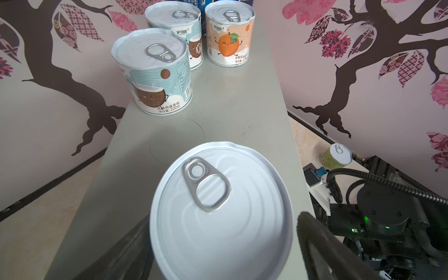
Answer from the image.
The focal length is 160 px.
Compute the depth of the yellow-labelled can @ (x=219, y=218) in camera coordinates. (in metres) 0.082 m
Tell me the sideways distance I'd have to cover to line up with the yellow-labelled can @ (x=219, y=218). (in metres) left: 0.003 m
